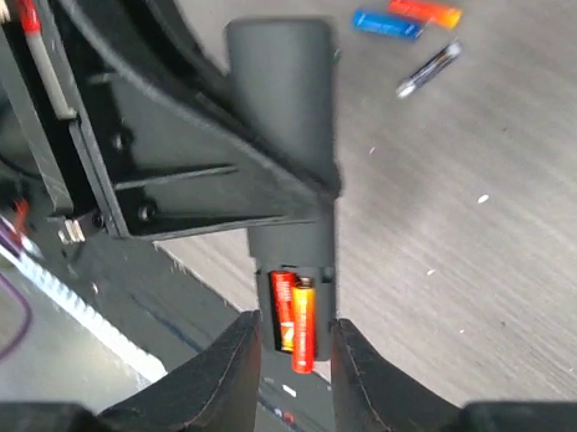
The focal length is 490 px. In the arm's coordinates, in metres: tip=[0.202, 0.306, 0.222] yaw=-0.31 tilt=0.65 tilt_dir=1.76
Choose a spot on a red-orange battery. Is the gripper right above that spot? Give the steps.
Red-orange battery: pixel (282, 279)
Spot straight below the gripper: (402, 205)
Error right in the picture ≈ -0.028 m
Error up in the picture ≈ -0.008 m
Picture right, in the arm's axes = (cos(yaw), sin(yaw)) = (cos(-0.31), sin(-0.31)) = (0.952, -0.305)
Picture up, in the arm's axes = (-sin(yaw), cos(yaw)) = (0.305, 0.952)
Move = error right · picture right + error up · picture up = -0.028 · (0.952, -0.305) + (-0.008) · (0.305, 0.952) = (-0.029, 0.001) m
New position = tip + move = (0.202, 0.306) + (-0.029, 0.001) = (0.173, 0.307) m
Distance to move = √((-0.029)² + 0.001²) = 0.029 m
Lined up (within 0.02 m)? 0.029 ≥ 0.02, so no
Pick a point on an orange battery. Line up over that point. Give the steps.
Orange battery: pixel (409, 6)
Spot straight below the gripper: (402, 205)
Error right in the picture ≈ -0.001 m
Error up in the picture ≈ 0.121 m
Picture right, in the arm's axes = (cos(yaw), sin(yaw)) = (cos(-0.31), sin(-0.31)) = (0.952, -0.305)
Picture up, in the arm's axes = (-sin(yaw), cos(yaw)) = (0.305, 0.952)
Move = error right · picture right + error up · picture up = -0.001 · (0.952, -0.305) + 0.121 · (0.305, 0.952) = (0.036, 0.115) m
New position = tip + move = (0.202, 0.306) + (0.036, 0.115) = (0.238, 0.421) m
Distance to move = √(0.036² + 0.115²) = 0.121 m
Lined up already (within 0.02 m)? 0.121 ≥ 0.02, so no
